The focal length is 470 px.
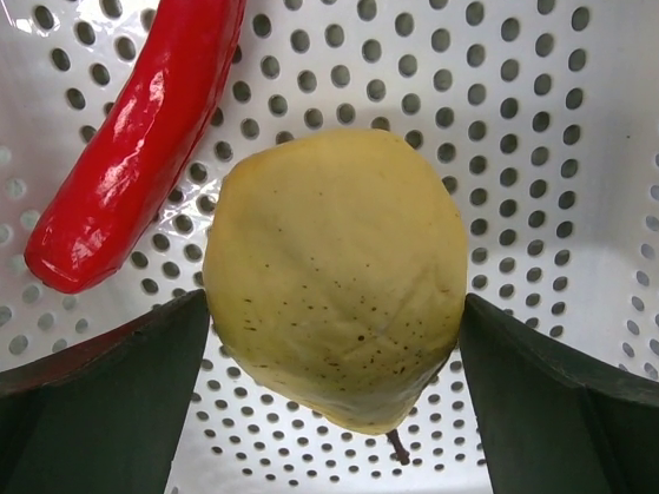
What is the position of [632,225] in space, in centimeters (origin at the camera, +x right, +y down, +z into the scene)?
(10.7, -0.8, 15.8)

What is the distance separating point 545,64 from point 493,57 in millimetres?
17

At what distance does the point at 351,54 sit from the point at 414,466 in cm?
19.4

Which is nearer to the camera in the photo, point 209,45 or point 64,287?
point 209,45

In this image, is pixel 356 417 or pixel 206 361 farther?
pixel 206 361

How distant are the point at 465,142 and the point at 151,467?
0.433 feet

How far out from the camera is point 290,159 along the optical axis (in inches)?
4.56

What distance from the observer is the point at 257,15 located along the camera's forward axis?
0.455 ft

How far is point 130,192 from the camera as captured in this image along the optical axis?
0.443ft

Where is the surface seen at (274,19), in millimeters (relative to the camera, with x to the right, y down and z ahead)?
(-17, -68, 138)

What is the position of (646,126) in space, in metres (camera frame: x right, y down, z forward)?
(0.102, -0.039, 0.143)

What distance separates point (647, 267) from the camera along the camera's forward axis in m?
0.157

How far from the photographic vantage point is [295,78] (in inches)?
5.75

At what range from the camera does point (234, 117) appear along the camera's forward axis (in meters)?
0.152

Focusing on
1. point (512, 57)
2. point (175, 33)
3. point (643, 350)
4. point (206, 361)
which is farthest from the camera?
point (206, 361)

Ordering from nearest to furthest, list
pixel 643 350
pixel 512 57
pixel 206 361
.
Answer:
pixel 512 57
pixel 643 350
pixel 206 361

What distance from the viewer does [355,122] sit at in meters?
0.152

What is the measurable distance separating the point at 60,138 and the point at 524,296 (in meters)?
0.178

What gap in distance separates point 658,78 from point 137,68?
0.496ft

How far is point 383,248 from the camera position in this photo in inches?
4.44

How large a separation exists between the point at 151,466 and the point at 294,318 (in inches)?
1.91

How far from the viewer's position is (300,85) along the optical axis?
148mm

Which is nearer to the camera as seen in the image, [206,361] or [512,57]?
[512,57]
